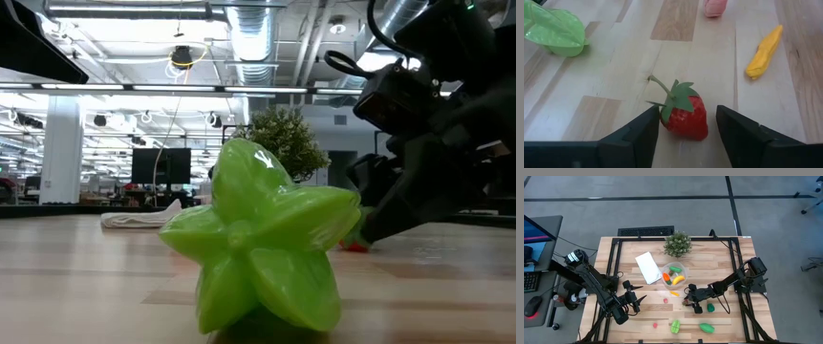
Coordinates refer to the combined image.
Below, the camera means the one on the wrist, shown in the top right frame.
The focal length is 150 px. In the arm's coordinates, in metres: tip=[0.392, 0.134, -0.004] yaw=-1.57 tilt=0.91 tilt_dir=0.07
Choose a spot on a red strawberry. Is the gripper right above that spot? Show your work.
Red strawberry: pixel (685, 116)
Spot straight below the gripper: (688, 111)
Gap right in the picture ≈ -0.002 m
Gap up in the picture ≈ -0.007 m
Picture right, in the arm's axes = (cos(yaw), sin(yaw)) = (cos(-1.57), sin(-1.57)) = (0.001, -1.000)
Picture up, in the arm's axes = (-sin(yaw), cos(yaw)) = (1.000, 0.001)
Move = gap right * picture right + gap up * picture up = -0.002 * (0.001, -1.000) + (-0.007) * (1.000, 0.001) = (-0.007, 0.002) m
Target = tip + move = (0.392, 0.134) + (-0.007, 0.002) = (0.385, 0.136) m
Distance to move = sqrt((-0.007)^2 + 0.002^2) = 0.007 m
Lined up (within 0.02 m)? 0.007 < 0.02, so yes
